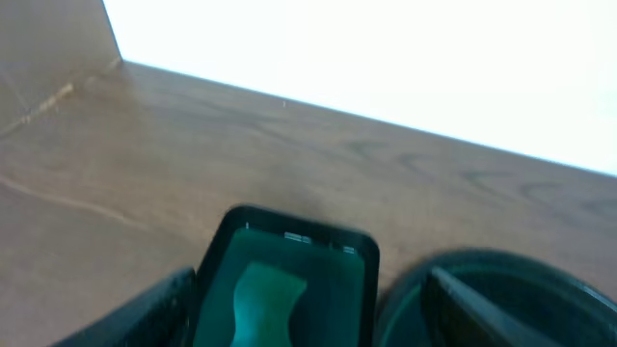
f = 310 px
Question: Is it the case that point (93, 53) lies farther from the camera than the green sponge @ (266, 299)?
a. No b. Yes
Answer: b.

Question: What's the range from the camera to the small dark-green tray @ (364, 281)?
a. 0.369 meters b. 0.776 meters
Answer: a.

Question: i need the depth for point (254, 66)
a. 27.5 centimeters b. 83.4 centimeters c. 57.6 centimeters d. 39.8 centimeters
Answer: c.

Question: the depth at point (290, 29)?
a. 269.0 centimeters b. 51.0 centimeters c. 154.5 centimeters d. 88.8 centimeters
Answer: b.

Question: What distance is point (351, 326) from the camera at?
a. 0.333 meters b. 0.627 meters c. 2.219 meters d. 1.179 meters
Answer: a.

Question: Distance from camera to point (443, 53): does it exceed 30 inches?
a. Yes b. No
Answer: b.

